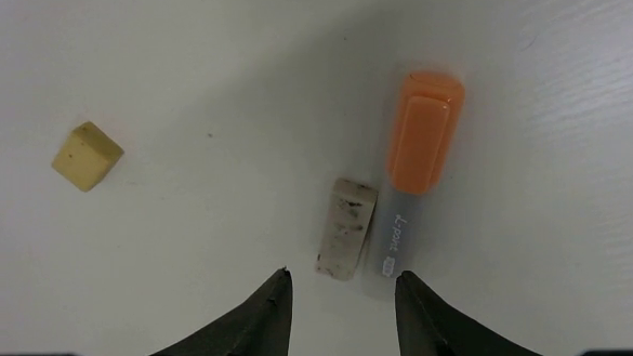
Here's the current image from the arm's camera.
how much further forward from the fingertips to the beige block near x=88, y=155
That'd be 78 millimeters.
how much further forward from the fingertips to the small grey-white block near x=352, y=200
That'd be 46 millimeters.
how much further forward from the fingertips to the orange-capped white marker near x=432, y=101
That'd be 45 millimeters.
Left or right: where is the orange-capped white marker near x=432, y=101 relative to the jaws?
Right, as far as I can tell.
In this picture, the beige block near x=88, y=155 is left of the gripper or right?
Easy: left.
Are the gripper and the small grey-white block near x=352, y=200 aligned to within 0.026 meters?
Yes
